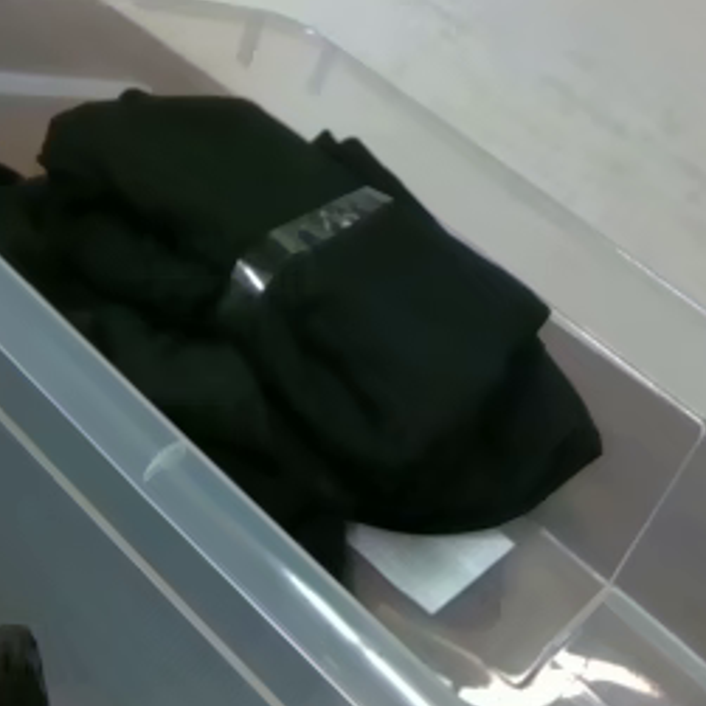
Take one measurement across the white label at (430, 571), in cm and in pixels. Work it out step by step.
Actual span ≈ 2.7 cm
Endpoints: (430, 611), (431, 538)
Apparent span = √((431 − 430)² + (611 − 538)²) = 73 px
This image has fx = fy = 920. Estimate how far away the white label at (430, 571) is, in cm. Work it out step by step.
Distance from the camera = focal length × actual span ÷ apparent span = 920 × 2.7 ÷ 73 = 34.0 cm
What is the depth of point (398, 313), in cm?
32.8
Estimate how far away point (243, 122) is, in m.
0.362
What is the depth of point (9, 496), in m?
0.215
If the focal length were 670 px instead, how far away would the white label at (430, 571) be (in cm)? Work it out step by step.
Distance from the camera = focal length × actual span ÷ apparent span = 670 × 2.7 ÷ 73 = 24.8 cm
